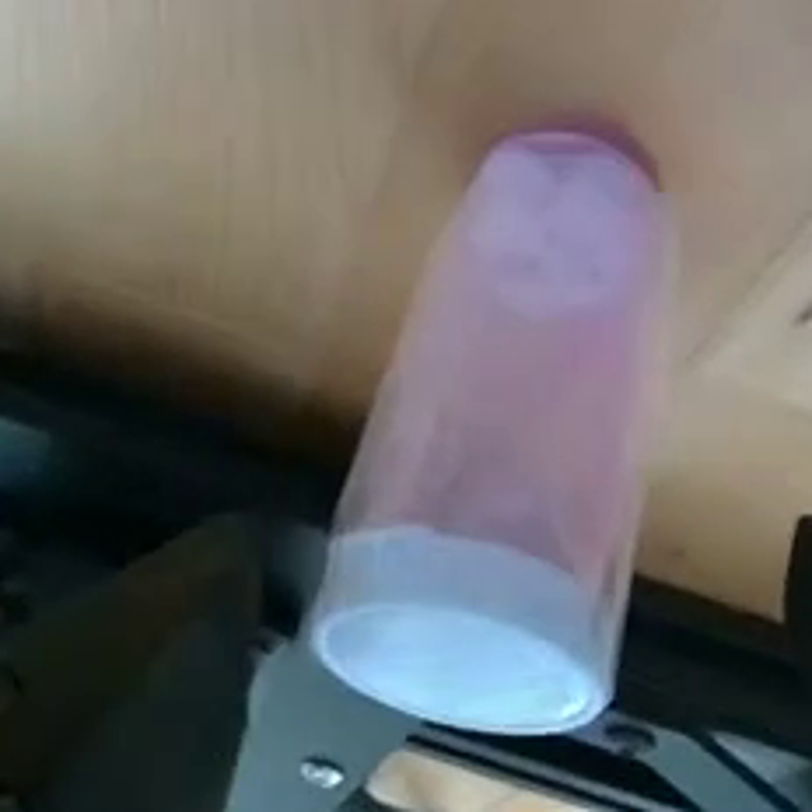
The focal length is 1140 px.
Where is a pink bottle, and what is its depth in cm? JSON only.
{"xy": [505, 428], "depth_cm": 10.1}
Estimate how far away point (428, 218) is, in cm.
14.5
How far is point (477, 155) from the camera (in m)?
0.13
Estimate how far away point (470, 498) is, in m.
0.10
